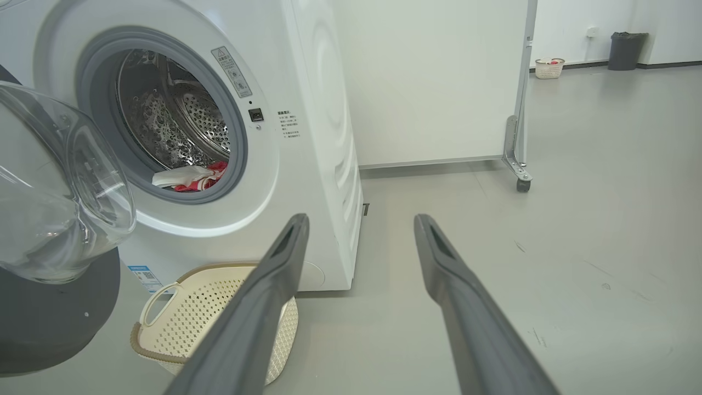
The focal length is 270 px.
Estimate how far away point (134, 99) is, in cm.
56.8
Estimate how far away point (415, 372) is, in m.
0.517
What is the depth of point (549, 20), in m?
2.175
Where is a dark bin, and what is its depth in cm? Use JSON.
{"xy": [627, 50], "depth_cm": 206.4}
